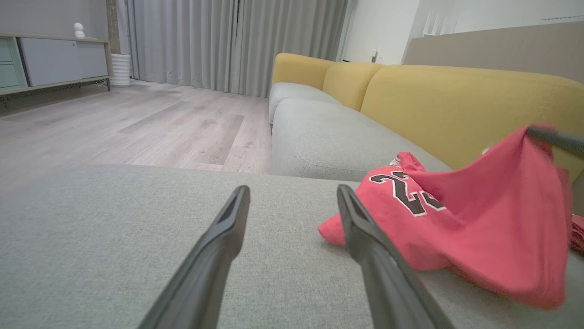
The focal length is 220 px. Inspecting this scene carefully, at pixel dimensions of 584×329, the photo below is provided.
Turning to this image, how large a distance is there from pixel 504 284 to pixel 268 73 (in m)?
3.602

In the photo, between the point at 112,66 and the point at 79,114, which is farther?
the point at 112,66

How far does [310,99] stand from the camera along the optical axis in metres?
1.568

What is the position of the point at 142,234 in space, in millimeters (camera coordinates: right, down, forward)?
(-157, 62, 229)

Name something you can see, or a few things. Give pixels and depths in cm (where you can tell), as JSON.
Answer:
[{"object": "garment", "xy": [479, 229]}, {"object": "yellow-backed sofa", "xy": [456, 101], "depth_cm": 80.5}]

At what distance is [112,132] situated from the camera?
4.492 ft

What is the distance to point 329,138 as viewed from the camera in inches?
28.51

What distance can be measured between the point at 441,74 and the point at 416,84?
4.93 inches

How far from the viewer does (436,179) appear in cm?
28.0

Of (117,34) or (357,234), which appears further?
(117,34)

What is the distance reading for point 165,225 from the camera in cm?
24.5

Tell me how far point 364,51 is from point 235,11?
1882 mm

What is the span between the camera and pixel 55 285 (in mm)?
169

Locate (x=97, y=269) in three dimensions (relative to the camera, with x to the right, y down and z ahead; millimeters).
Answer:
(-170, 83, 188)

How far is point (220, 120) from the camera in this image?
77.32 inches

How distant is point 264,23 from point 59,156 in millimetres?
2969

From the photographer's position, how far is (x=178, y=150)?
1.294 m

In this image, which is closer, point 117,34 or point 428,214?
point 428,214
